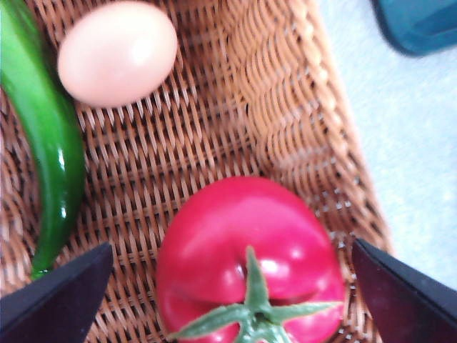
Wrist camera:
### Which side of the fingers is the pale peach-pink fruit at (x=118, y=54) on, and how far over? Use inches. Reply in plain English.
The lateral shift required before the jaws line up with the pale peach-pink fruit at (x=118, y=54) is 2 inches to the left.

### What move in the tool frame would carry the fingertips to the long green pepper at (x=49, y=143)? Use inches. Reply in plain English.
The TCP reaches the long green pepper at (x=49, y=143) after a tool-frame translation of 4 inches to the left, 1 inch up and 2 inches forward.

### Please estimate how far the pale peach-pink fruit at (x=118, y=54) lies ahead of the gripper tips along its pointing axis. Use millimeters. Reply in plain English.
For the fingertips to be even with the pale peach-pink fruit at (x=118, y=54), the arm must advance 59 millimeters.

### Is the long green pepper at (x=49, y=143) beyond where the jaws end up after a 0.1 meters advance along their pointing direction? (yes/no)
no

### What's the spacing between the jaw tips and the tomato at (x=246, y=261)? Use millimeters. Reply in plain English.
The gap from the gripper tips to the tomato at (x=246, y=261) is around 7 millimeters.

